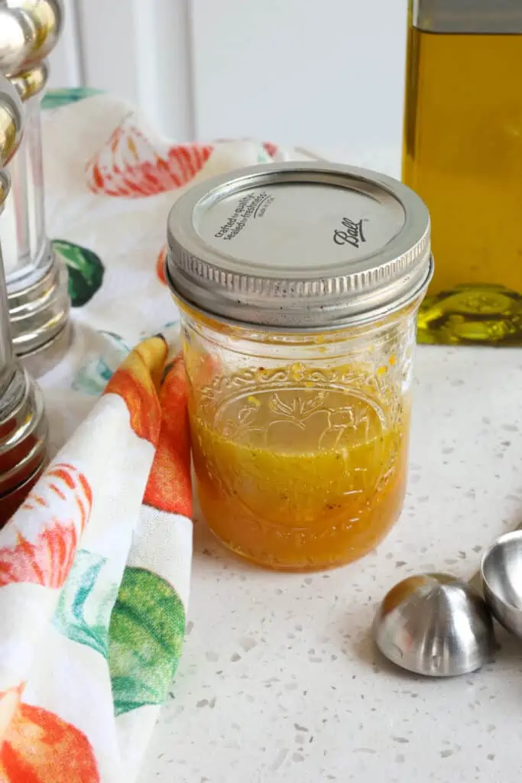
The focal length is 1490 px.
Query: Could you tell me how long the silver metal lid seen at (299, 247) is in the real world? In mm, please.
Result: 71 millimetres.
Query: Let's figure out how wide the mason jar seen at (300, 354) is. In mm, please.
Result: 65 millimetres.
Query: What is the Euclidean distance between the silver metal lid seen at (299, 247) and the mason jar seen at (300, 354)? In mm, please.
Result: 29 millimetres.
